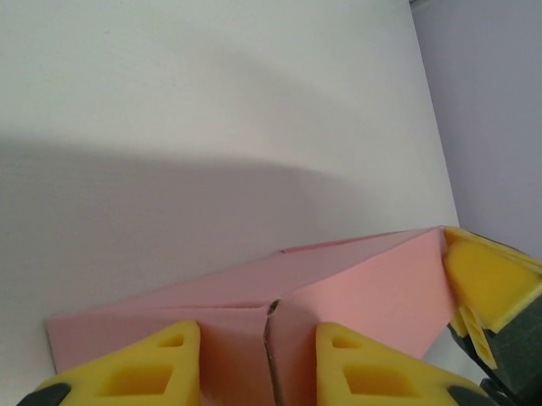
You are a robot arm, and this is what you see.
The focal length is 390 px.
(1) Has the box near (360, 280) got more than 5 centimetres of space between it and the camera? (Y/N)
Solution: Y.
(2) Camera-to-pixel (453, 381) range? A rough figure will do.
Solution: About 7 centimetres.
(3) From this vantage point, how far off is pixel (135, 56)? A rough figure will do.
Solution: Estimated at 20 centimetres.
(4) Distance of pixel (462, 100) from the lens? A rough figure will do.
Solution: 73 centimetres, roughly.
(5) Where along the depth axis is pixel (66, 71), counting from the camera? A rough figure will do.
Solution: Around 16 centimetres.
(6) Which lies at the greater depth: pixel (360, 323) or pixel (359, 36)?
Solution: Pixel (359, 36) is deeper.
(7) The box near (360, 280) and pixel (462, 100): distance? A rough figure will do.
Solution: roughly 72 centimetres
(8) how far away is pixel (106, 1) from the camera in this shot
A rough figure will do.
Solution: Its depth is about 19 centimetres.
